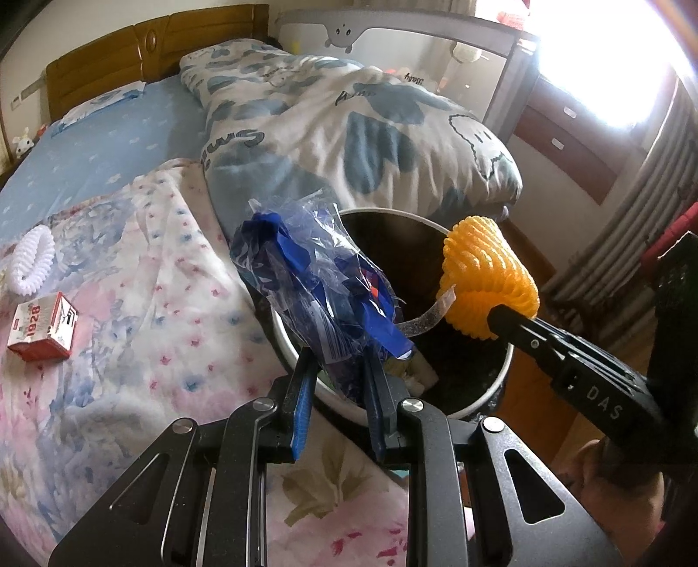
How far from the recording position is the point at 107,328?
0.159 metres

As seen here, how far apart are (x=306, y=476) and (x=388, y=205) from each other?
0.984ft

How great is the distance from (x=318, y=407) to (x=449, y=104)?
610 millimetres

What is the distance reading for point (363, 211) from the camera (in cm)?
25.2

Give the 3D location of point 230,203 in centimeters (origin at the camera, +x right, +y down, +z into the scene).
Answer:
(-12.0, -9.5, 28.1)

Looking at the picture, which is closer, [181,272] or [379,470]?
[379,470]

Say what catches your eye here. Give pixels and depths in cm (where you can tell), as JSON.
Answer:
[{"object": "white coiled ring", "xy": [33, 257]}, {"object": "net", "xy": [489, 275]}, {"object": "floral blanket", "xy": [131, 305], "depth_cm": 17.5}, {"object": "round white trash bin", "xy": [497, 384], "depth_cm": 15.8}, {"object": "rolled quilt", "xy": [349, 118], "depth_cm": 35.3}]

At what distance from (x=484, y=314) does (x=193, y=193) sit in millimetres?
340

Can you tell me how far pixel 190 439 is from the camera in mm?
58

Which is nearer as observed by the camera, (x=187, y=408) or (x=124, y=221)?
(x=187, y=408)

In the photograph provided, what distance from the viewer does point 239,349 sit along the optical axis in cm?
17.0

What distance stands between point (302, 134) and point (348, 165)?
0.089 metres

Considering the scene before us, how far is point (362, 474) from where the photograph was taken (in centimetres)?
13.0

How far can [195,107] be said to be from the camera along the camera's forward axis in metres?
0.731

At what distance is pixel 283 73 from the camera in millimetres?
728

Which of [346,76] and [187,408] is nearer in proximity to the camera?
[187,408]

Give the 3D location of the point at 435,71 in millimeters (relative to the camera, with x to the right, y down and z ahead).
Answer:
(332, -716, 637)

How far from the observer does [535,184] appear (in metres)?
1.078
